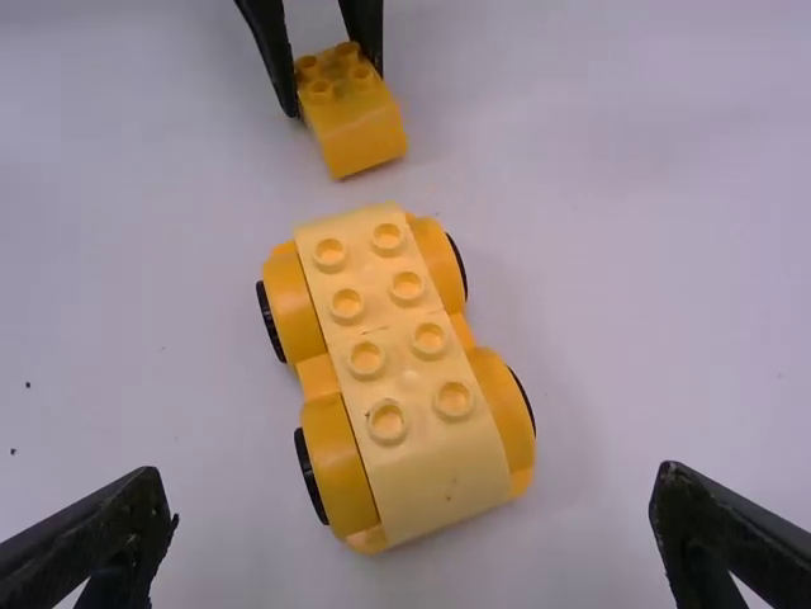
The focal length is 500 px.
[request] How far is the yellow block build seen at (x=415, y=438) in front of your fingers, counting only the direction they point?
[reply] 1.9 cm
